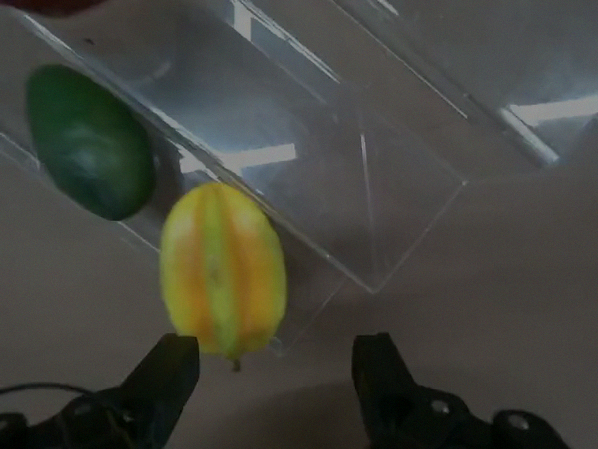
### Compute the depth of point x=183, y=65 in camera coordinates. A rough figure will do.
Roughly 0.26 metres.

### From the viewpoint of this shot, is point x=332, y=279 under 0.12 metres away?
No

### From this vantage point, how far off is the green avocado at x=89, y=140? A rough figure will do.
Its depth is about 0.19 metres.

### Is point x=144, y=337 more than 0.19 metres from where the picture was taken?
Yes

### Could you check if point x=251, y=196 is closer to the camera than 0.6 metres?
Yes

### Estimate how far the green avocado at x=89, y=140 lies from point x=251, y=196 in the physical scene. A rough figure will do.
I'd say 0.12 metres.

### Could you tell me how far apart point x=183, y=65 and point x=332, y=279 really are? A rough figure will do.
Just about 0.20 metres.

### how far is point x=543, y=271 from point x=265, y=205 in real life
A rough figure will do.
~0.23 metres

